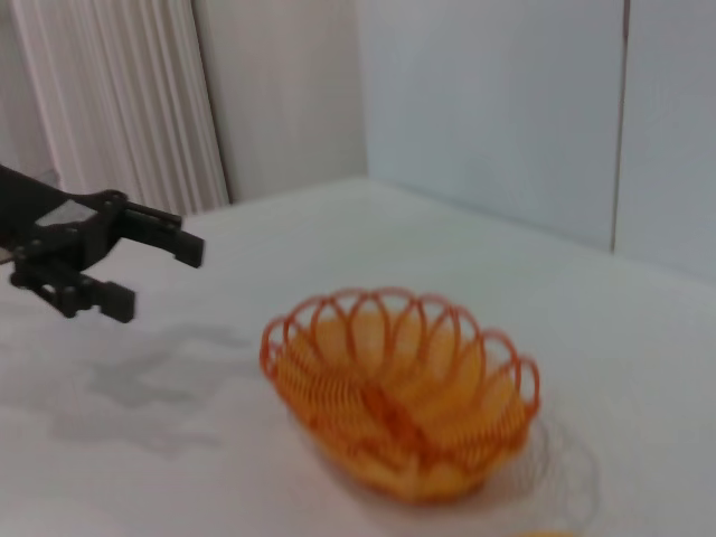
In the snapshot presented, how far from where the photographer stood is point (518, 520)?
1.073 ft

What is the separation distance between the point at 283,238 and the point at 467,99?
0.808ft

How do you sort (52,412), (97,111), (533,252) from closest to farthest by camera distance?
(52,412) → (533,252) → (97,111)

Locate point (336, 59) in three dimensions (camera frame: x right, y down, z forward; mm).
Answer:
(-43, -310, 1003)

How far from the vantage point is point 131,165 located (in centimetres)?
155.4

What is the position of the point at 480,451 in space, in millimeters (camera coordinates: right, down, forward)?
(56, 89, 333)

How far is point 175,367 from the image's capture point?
491 mm

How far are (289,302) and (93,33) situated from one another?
3.587 ft

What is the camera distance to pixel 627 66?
53.8cm

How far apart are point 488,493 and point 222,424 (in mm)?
169

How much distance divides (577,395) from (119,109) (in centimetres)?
134.1

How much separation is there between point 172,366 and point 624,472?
12.19 inches

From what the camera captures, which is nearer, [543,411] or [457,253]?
[543,411]

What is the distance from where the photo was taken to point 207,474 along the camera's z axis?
377 millimetres

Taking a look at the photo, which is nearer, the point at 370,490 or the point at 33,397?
the point at 370,490

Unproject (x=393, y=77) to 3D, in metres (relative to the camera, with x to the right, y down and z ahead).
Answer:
(0.034, -0.235, 0.831)

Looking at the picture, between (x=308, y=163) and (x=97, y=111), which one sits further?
(x=97, y=111)

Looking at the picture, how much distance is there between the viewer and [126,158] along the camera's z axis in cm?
154.4

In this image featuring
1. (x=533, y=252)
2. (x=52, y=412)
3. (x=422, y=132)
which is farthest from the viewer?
(x=422, y=132)

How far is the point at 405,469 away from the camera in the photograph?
32.4cm

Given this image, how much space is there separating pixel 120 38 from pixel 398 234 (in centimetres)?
101.3

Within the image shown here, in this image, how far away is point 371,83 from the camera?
878 millimetres

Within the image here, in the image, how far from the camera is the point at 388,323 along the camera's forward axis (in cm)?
44.4
